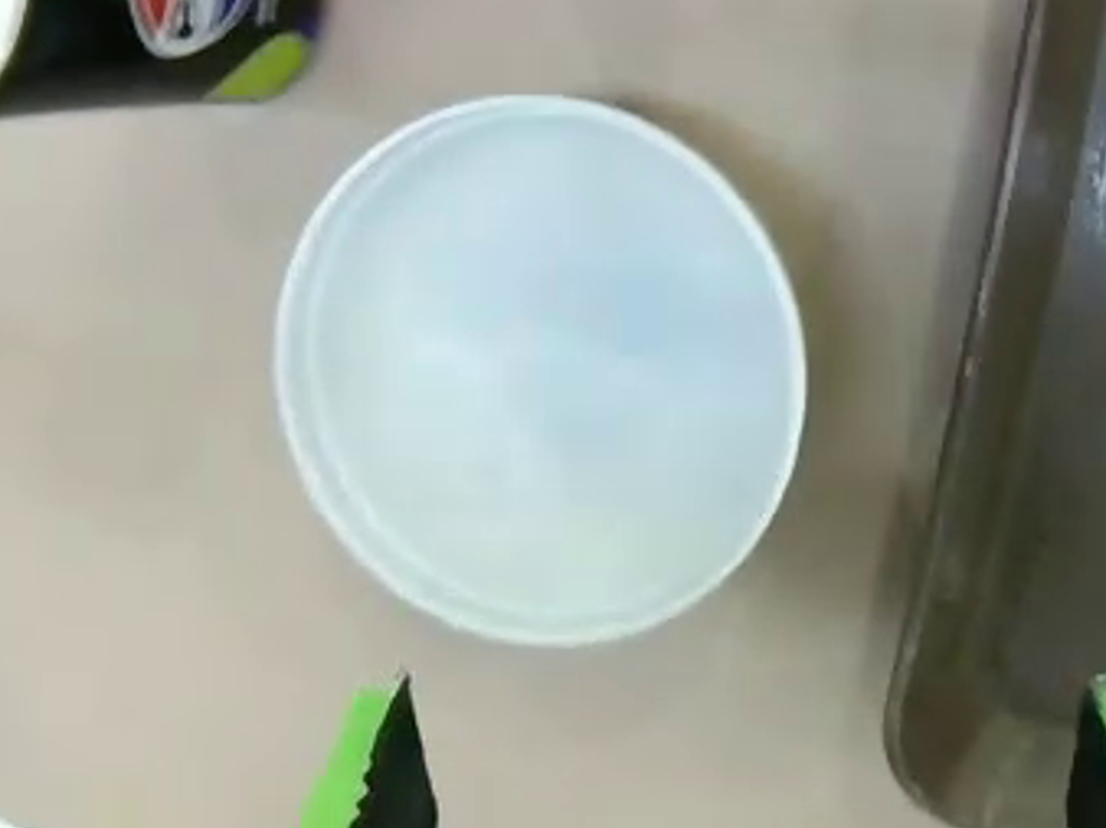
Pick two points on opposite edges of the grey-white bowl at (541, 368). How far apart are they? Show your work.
Real size ≈ 11.3 cm
Edges: (539, 96), (539, 646)
Size in pixels = 646 - 96 = 550 px
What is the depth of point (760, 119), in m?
0.261
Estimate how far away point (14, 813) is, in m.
0.355
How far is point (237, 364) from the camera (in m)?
0.297
